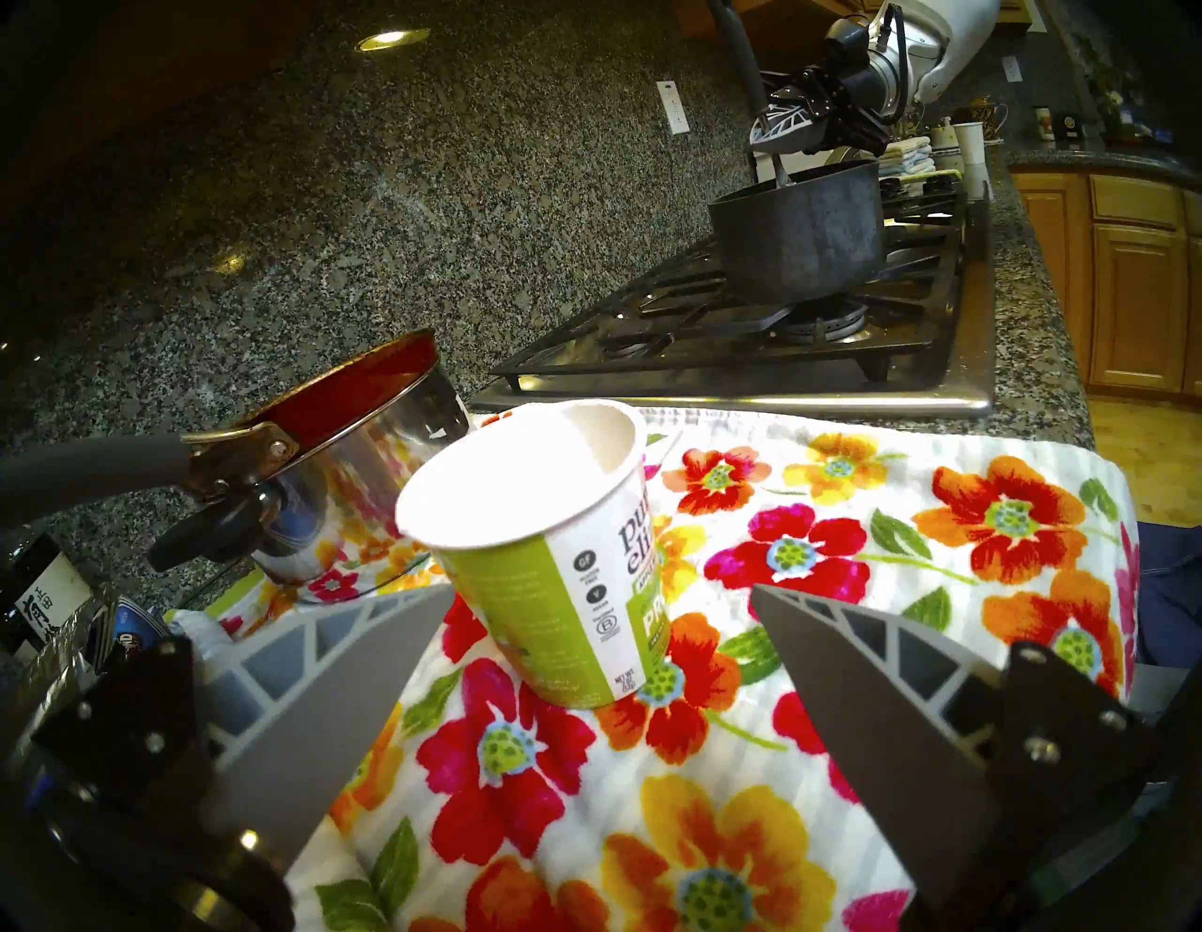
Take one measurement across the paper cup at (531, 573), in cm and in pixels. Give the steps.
Actual size ≈ 11.1 cm
Opposite edges: (514, 413), (546, 700)
Size in the image = √((546 - 514)² + (700 - 413)²) = 289 px
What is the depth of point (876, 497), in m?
0.204
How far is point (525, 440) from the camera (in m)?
0.184
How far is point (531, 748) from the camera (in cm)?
16.2
